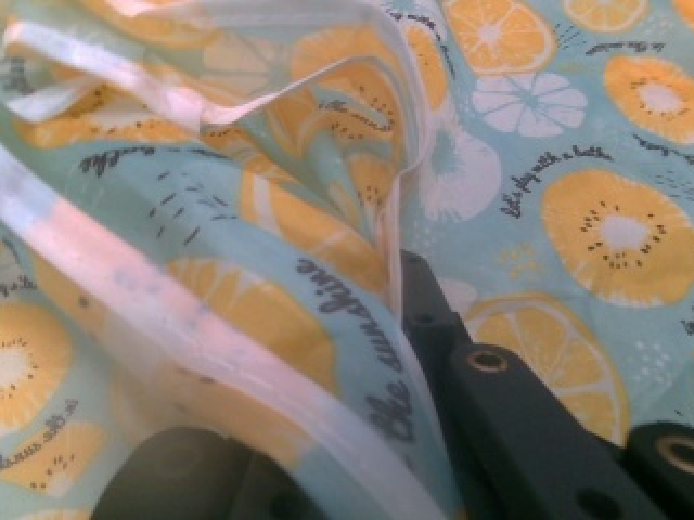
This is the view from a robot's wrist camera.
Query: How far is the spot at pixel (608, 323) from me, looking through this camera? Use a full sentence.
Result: Seen from the camera, the spot at pixel (608, 323) lies at a depth of 15 centimeters.
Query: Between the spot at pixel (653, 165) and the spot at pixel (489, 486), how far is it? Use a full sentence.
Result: From the spot at pixel (489, 486) to the spot at pixel (653, 165) it is 17 centimeters.
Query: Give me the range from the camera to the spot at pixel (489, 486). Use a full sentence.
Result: From the lens, the spot at pixel (489, 486) is about 6 centimeters away.
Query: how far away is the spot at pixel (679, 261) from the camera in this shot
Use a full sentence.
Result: The depth at the spot at pixel (679, 261) is 16 centimeters.
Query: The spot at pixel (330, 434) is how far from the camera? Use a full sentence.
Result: Looking through the camera, the spot at pixel (330, 434) is about 7 centimeters away.
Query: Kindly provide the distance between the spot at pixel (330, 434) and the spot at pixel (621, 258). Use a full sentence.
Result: A string stretched from the spot at pixel (330, 434) to the spot at pixel (621, 258) would measure 14 centimeters.
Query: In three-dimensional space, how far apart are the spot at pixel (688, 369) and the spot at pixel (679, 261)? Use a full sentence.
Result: distance from the spot at pixel (688, 369) to the spot at pixel (679, 261) is roughly 4 centimeters
